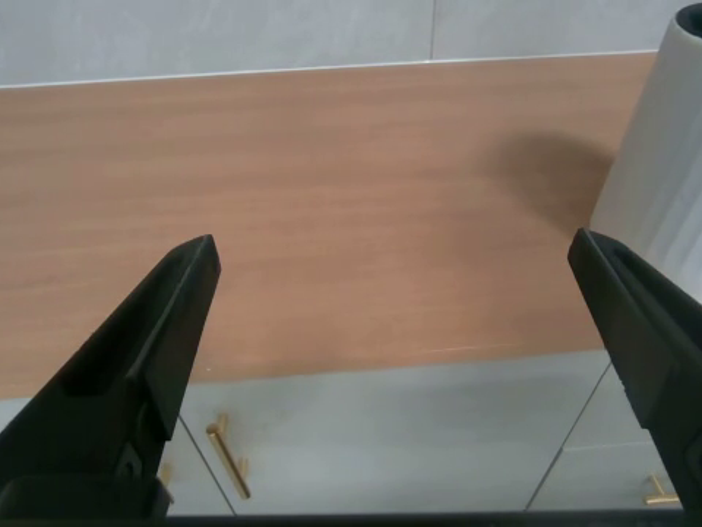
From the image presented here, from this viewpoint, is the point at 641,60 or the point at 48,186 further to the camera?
the point at 641,60

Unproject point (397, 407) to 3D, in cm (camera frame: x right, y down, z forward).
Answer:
(4.1, 12.8, 42.2)

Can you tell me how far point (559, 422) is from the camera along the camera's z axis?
1.622ft

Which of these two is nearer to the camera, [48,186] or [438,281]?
[438,281]

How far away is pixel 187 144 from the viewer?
2.027 feet

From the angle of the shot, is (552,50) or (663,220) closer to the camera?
(663,220)

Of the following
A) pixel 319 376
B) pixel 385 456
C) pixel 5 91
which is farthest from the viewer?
pixel 5 91

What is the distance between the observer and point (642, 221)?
38.5cm

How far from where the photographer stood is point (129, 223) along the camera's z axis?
1.636 ft

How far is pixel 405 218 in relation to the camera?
487 mm

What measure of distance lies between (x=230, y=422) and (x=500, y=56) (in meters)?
0.72

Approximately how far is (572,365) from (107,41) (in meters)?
0.79

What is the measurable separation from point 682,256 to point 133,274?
0.47 meters

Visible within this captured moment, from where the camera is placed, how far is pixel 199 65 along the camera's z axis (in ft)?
2.55

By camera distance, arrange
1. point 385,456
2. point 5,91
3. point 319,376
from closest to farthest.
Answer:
point 319,376 → point 385,456 → point 5,91

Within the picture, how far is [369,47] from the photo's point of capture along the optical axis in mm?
780

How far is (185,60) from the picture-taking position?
771mm

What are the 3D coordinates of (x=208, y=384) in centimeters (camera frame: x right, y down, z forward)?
(-10.6, 9.0, 35.5)

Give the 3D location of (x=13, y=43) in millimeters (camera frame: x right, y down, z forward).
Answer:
(-513, -335, 733)

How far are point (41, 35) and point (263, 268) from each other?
597mm

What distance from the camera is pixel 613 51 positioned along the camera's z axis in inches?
32.01

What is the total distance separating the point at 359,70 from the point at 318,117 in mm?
176

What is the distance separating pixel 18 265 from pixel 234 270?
0.689ft
